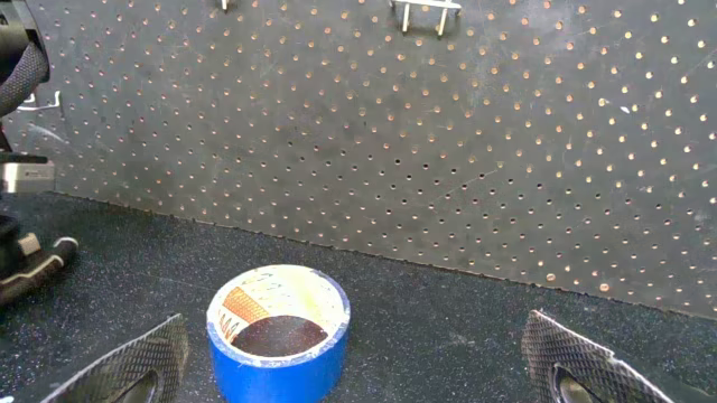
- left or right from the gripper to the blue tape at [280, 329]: Left.
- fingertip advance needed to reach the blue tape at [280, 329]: 5 in.
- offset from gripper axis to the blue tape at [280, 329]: Left by 2 in / down by 6 in.
